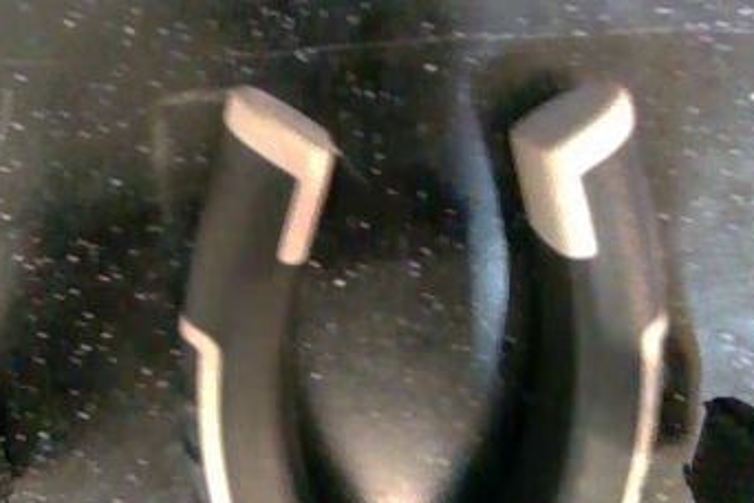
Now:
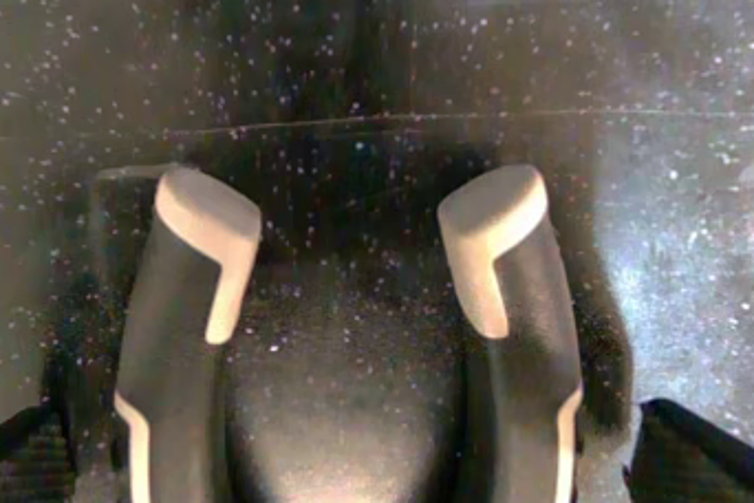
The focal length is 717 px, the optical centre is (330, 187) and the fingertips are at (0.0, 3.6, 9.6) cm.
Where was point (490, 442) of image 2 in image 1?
[568, 370]
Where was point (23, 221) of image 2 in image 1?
[84, 149]
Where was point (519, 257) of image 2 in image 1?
[606, 172]
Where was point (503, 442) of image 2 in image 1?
[583, 368]
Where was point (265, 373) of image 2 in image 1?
[330, 309]
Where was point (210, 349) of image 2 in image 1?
[284, 270]
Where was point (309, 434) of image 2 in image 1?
[375, 373]
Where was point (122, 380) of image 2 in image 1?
[191, 305]
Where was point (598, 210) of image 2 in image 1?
[676, 136]
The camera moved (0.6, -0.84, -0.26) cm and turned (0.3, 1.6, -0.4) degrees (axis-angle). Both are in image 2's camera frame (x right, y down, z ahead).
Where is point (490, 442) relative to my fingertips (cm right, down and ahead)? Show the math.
Same point in image 1: (568, 370)
Lens distortion: small
Without the rotation = (568, 370) rotated by (-0.3, -1.6, 0.4) degrees = (545, 374)
Parallax in y = 374 − 442 = -68 px
Pixels from centre = 374 − 187 = 187 px
Depth = (focal length × move down − pixels from centre × move ahead) / parallax = (717 × (-0.84) − 187 × (-0.26)) / (-68) = (-602.28 − (-48.62)) / (-68) = -553.66 / (-68) = 8.1 cm
Right of the camera = (x − centre x) × depth / focal length = (490 − 330) × 8.1 / 717 = 1.8 cm
Down from the camera = (y − centre y) × depth / focal length = (442 − 187) × 8.1 / 717 = 2.9 cm
Offset = (right, down, depth) − fingertips = (1.8, 2.9, 8.1) − (0.0, 3.6, 9.6) = (1.8, -0.7, -1.5) cm
Would closing now pinch that exact spot? maybe
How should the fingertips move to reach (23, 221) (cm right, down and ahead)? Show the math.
Same point in image 1: (84, 149)
Lens distortion: small
Without the rotation = (84, 149) rotated by (-0.3, -1.6, 0.4) degrees = (62, 151)
Parallax in y = 151 − 221 = -70 px
Pixels from centre = 151 − 187 = -36 px
Depth = (focal length × move down − pixels from centre × move ahead) / parallax = (717 × (-0.84) − (-36) × (-0.26)) / (-70) = (-602.28 − 9.36) / (-70) = -611.64 / (-70) = 8.7 cm
Right of the camera = (x − centre x) × depth / focal length = (23 − 330) × 8.7 / 717 = -3.7 cm
Down from the camera = (y − centre y) × depth / focal length = (221 − 187) × 8.7 / 717 = 0.4 cm
Offset = (right, down, depth) − fingertips = (-3.7, 0.4, 8.7) − (0.0, 3.6, 9.6) = (-3.7, -3.2, -0.9) cm
Would closing now pinch that exact spot? no
